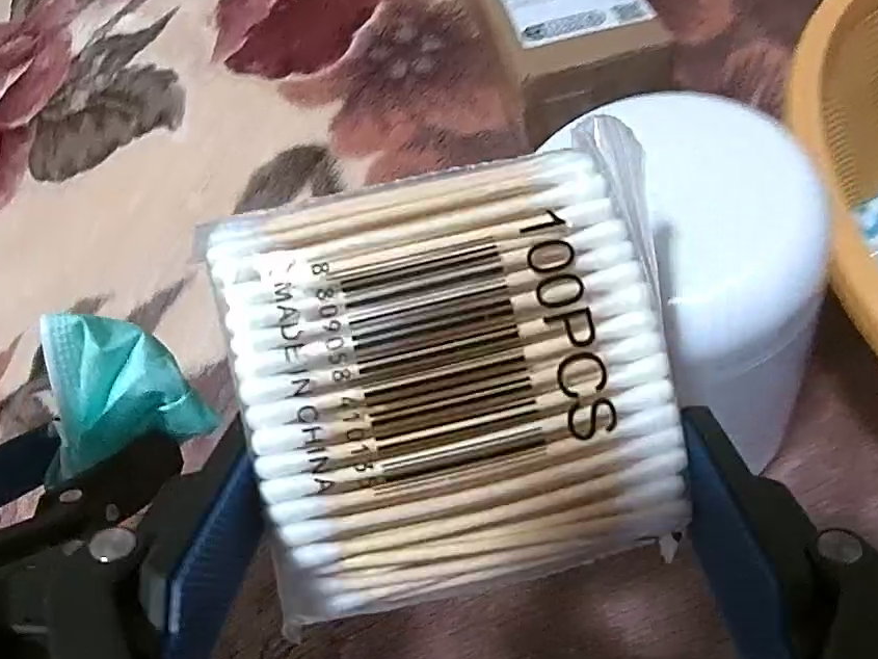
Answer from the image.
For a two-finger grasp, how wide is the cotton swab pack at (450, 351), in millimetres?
About 69 millimetres.
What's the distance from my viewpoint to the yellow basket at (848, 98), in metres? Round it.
I'd say 0.25 metres.
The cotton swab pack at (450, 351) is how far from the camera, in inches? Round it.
4 inches.
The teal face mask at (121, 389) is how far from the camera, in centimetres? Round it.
16 centimetres.
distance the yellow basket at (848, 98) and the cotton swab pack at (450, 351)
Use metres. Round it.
About 0.25 metres.
